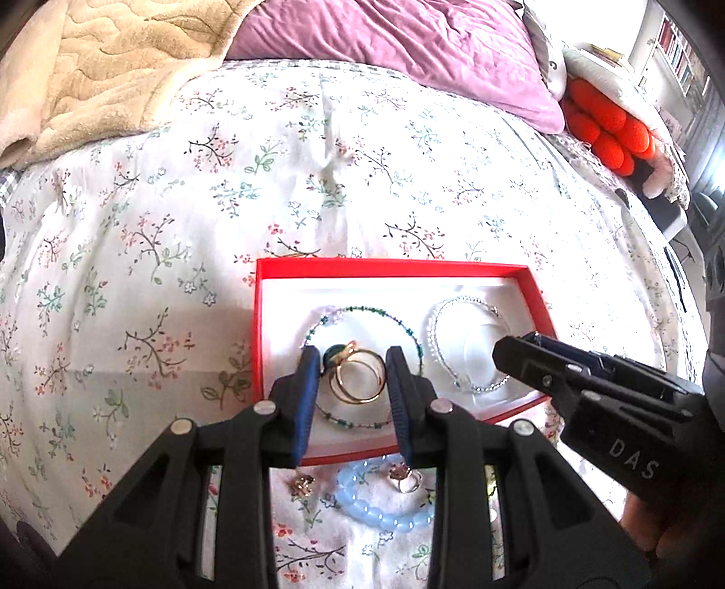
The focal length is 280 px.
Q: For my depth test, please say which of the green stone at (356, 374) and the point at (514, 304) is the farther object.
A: point at (514, 304)
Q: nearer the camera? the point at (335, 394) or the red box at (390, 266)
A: point at (335, 394)
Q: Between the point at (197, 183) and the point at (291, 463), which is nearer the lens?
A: point at (291, 463)
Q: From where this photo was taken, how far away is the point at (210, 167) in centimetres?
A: 22.8
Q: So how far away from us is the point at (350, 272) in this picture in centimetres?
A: 14.5
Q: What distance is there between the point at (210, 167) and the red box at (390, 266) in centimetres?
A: 20.5
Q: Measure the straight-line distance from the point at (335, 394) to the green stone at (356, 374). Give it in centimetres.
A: 1.3
